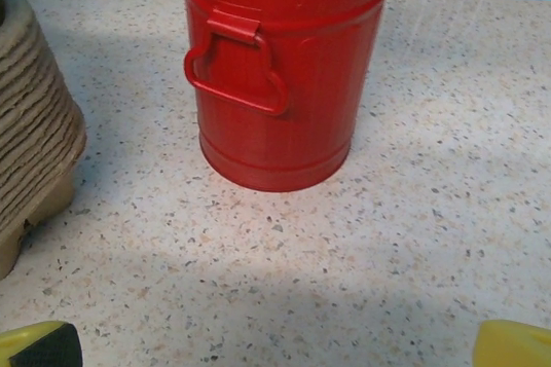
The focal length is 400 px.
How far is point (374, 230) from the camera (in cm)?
20.5
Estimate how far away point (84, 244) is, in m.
0.197
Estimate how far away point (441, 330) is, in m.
0.174
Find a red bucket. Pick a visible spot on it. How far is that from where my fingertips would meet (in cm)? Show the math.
Where the fingertips would meet: at (273, 341), depth ≈ 9.3 cm
Red bucket: at (282, 75), depth ≈ 15.7 cm
Forward = object depth − fingertip depth = 15.7 − 9.3 = 6.4 cm
Right of the fingertips ≈ 0.4 cm
Down from the fingertips ≈ -8.0 cm
Distance = √(forward² + right² + down²) = √(6.4² + 0.4² + (-8.0)²) = 10.3 cm
